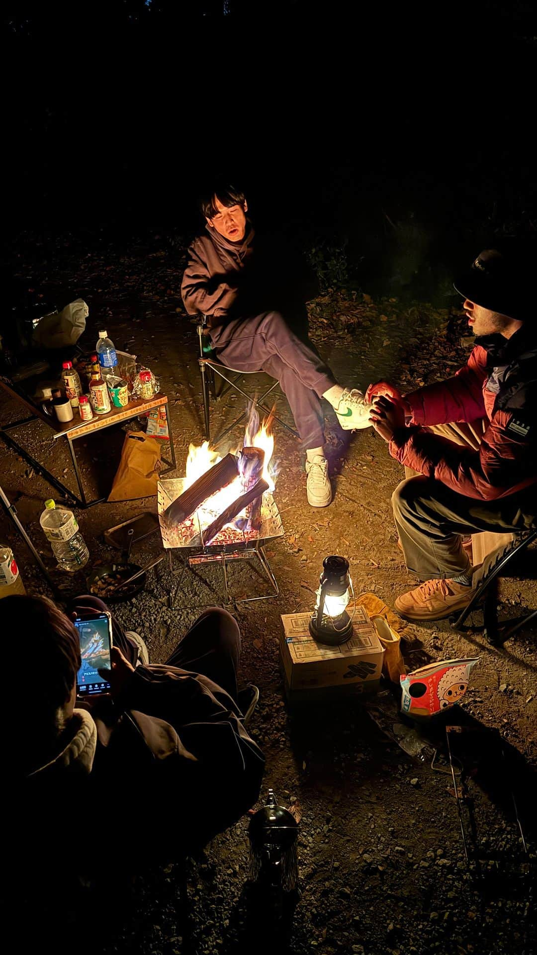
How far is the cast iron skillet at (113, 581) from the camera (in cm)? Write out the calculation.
Edges: (87, 581), (146, 581)
Real size ≈ 37.8 cm
Size in pixels = 146 - 87 = 59 px
Focal length ≈ 550 px
Depth = focal length · real size / size in pixels = 550 · 37.8 / 59 = 352.4 cm
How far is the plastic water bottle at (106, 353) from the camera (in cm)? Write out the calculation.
Edges: (102, 330), (110, 374)
Real size ≈ 31.9 cm
Size in pixels = √((110 - 102)² + (374 - 330)²) = 45 px
Depth = focal length · real size / size in pixels = 550 · 31.9 / 45 = 389.9 cm
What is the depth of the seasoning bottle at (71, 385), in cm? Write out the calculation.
Edges: (64, 361), (77, 408)
Real size ≈ 33.0 cm
Size in pixels = √((77 - 64)² + (408 - 361)²) = 49 px
Depth = focal length · real size / size in pixels = 550 · 33.0 / 49 = 370.4 cm
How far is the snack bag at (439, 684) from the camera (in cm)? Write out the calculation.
Edges: (400, 710), (477, 658)
Real size ≈ 45.3 cm
Size in pixels = √((477 - 400)² + (710 - 658)²) = 93 px
Depth = focal length · real size / size in pixels = 550 · 45.3 / 93 = 267.9 cm
